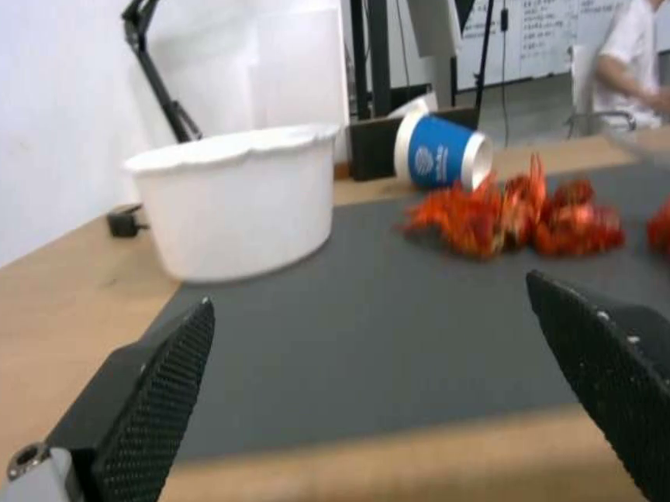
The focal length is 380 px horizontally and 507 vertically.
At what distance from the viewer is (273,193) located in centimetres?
33.6

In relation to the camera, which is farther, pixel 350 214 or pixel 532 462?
pixel 350 214

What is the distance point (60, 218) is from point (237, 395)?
2.565 feet

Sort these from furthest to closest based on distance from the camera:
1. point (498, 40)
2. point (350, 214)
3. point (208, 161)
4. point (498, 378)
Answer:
1. point (498, 40)
2. point (350, 214)
3. point (208, 161)
4. point (498, 378)

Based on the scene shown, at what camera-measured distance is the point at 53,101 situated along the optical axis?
73.2 cm

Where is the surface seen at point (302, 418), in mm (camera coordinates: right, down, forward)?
(-17, 65, 191)

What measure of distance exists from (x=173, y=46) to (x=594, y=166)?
2.412 feet

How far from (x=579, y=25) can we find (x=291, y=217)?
9.080 feet

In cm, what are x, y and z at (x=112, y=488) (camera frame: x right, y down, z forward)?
(-4.2, 3.4, 7.0)

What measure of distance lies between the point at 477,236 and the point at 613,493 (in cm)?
18.5

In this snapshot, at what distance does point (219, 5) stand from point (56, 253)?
423 millimetres

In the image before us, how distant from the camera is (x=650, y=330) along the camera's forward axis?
80 mm

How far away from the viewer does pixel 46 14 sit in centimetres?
69.5

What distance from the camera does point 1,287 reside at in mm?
438

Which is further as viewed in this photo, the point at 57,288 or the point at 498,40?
the point at 498,40

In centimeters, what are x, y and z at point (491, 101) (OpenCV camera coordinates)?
(110.3, -78.8, 266.2)

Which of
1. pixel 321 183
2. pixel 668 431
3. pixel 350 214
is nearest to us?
pixel 668 431

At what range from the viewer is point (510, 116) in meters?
2.695

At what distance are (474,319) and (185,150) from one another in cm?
37.9

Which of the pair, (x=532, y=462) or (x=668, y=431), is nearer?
(x=668, y=431)

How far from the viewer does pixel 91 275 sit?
0.436 meters

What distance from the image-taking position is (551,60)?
2.425 m

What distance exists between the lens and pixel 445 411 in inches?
7.17
